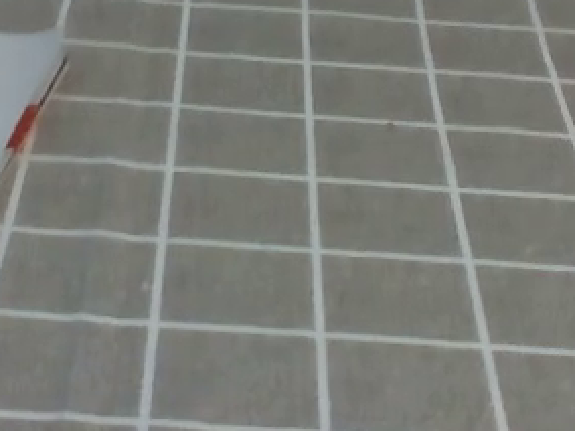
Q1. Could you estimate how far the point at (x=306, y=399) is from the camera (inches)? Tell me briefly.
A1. 13.2 inches or so.

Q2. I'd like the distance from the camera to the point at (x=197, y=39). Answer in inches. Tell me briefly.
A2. Approximately 19.1 inches.

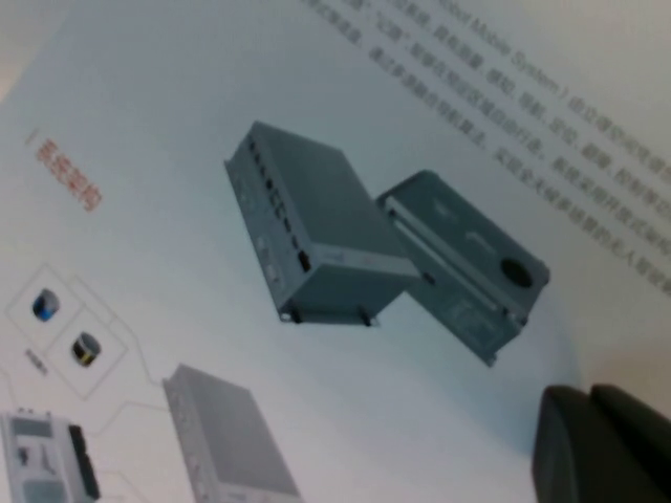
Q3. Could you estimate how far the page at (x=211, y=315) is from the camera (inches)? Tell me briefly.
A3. 5.7 inches or so.

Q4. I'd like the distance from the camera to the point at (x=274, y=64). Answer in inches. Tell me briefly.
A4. Approximately 5.9 inches.

